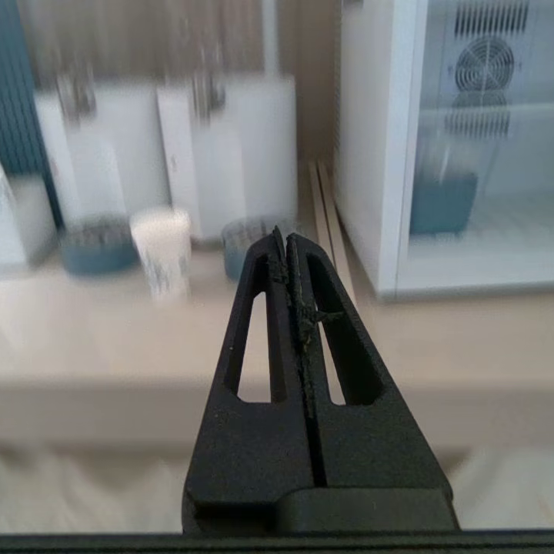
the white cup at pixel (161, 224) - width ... 6 cm.
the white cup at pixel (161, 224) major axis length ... 12 cm.
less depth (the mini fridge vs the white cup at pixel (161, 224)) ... The white cup.
